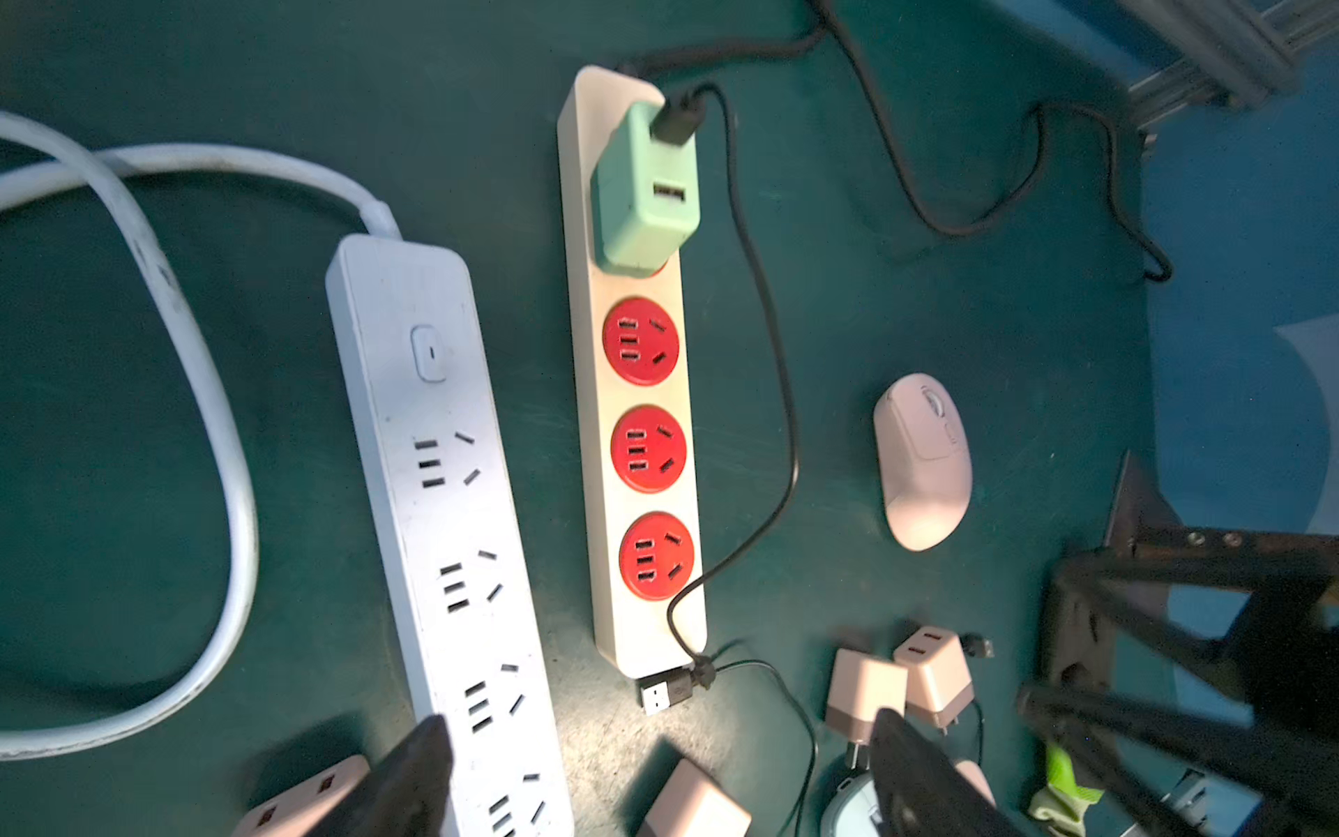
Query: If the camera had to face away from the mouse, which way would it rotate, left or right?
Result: Left
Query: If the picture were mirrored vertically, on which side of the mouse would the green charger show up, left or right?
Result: Left
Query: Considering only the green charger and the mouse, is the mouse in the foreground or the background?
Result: The background
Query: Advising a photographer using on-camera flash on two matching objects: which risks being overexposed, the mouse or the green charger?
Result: The green charger
